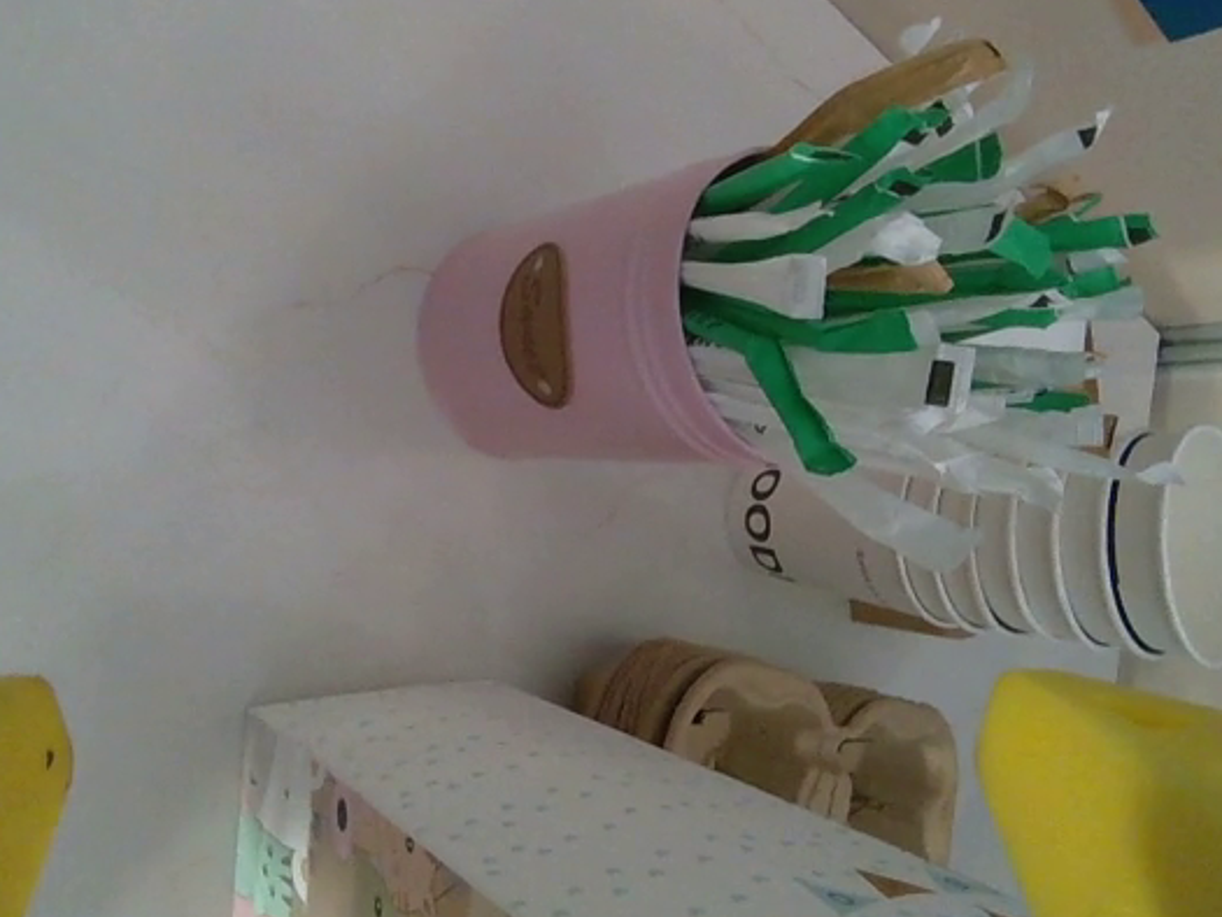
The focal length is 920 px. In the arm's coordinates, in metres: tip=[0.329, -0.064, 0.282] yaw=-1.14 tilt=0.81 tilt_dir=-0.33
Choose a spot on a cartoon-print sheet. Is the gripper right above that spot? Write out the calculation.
Cartoon-print sheet: pixel (492, 811)
Going straight down, the gripper lands at: (61, 552)
Offset right in the picture ≈ 0.085 m
Offset up in the picture ≈ -0.064 m
Picture right, in the arm's axes = (cos(yaw), sin(yaw)) = (cos(-1.14), sin(-1.14)) = (0.418, -0.909)
Picture up, in the arm's axes = (-sin(yaw), cos(yaw)) = (0.909, 0.418)
Move = offset right * picture right + offset up * picture up = 0.085 * (0.418, -0.909) + (-0.064) * (0.909, 0.418) = (-0.023, -0.104) m
New position = tip + move = (0.329, -0.064) + (-0.023, -0.104) = (0.306, -0.168) m
Length of the move = sqrt((-0.023)^2 + (-0.104)^2) = 0.107 m
Lined up (within 0.02 m)? 0.107 >= 0.02, so no
